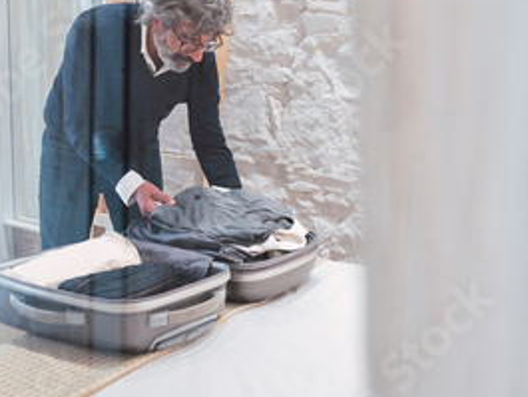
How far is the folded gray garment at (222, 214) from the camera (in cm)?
137.9
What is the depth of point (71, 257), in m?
1.158
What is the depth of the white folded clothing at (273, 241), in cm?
133.9
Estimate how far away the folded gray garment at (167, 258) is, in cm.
122.3
